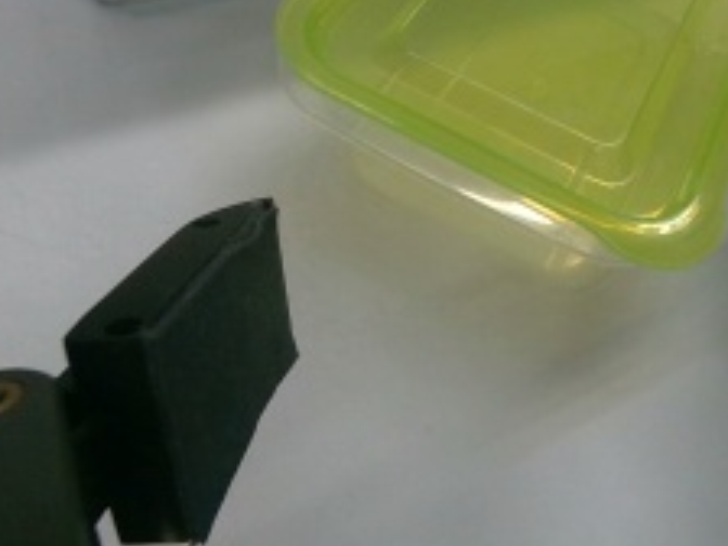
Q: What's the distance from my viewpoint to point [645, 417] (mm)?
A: 174 mm
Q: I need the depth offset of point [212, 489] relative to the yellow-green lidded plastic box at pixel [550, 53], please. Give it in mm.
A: -85 mm
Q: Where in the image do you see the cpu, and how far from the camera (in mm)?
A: not found
